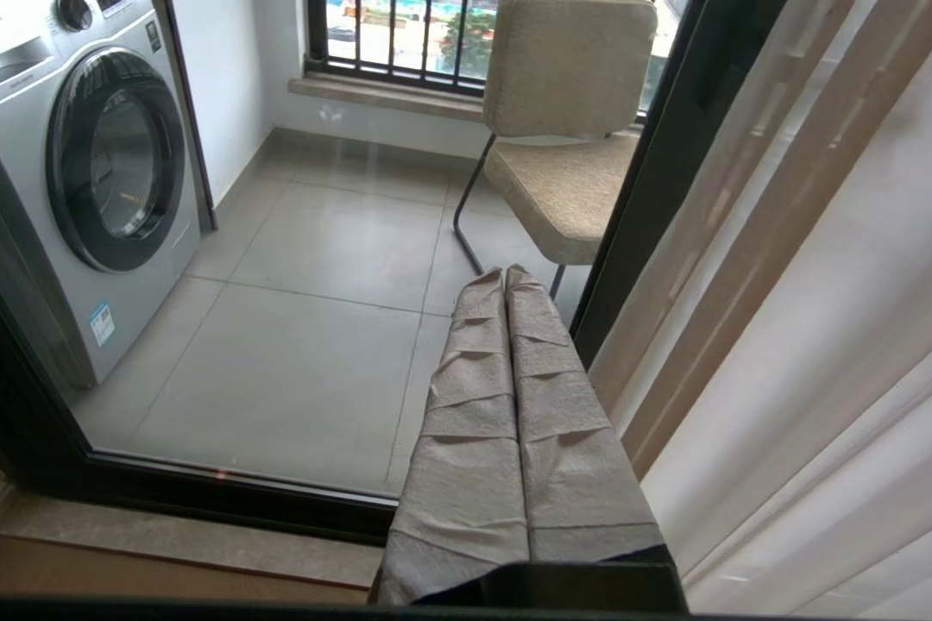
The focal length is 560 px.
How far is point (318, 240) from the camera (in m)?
1.787
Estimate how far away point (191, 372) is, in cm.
140.8
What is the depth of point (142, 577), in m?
1.040
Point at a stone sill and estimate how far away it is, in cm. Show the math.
Pixel: (188, 536)
Endpoints: (186, 563), (193, 520)
Span in the image = √((193 − 186)² + (563 − 520)²) = 44 px
Actual span ≈ 8.0 cm
Distance from the camera = focal length × actual span / span in the image = 560 × 8.0 / 44 = 101.8 cm
